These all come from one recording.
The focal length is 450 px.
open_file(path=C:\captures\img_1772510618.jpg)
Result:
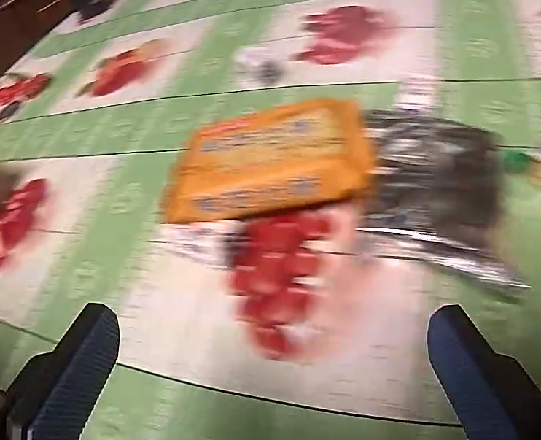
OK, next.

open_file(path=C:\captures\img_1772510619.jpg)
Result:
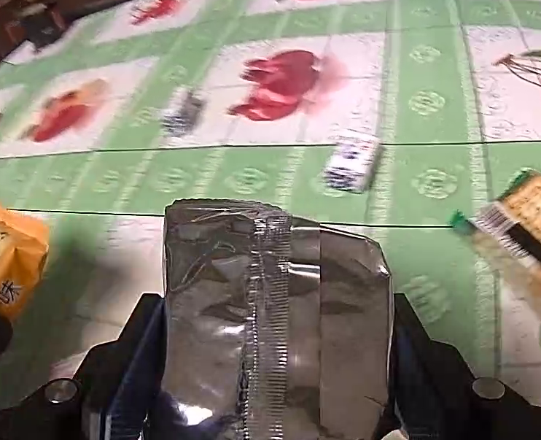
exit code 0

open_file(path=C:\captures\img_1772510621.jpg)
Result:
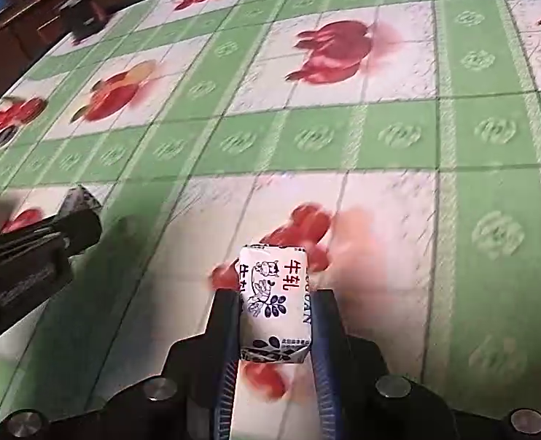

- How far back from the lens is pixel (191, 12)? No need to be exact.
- Roughly 0.46 metres from the viewpoint.
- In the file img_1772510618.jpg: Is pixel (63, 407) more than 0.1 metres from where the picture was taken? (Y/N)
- N.
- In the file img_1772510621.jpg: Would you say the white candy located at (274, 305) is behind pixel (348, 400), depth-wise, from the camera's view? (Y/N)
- Y.
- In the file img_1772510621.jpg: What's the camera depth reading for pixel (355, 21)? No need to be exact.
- The depth is 0.33 metres.
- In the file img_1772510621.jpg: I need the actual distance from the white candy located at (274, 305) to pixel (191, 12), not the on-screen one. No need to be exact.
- About 0.44 metres.
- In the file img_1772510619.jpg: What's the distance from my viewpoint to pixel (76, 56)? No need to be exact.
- The depth is 0.46 metres.
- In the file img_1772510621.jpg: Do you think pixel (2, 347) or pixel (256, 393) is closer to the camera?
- Pixel (256, 393) is closer to the camera.
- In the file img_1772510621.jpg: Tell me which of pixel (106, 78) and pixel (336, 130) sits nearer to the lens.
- Pretty sure it's pixel (336, 130).
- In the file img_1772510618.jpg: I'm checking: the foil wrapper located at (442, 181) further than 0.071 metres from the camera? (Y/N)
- Y.
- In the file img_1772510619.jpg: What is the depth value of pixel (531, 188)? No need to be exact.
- Roughly 0.18 metres from the viewpoint.
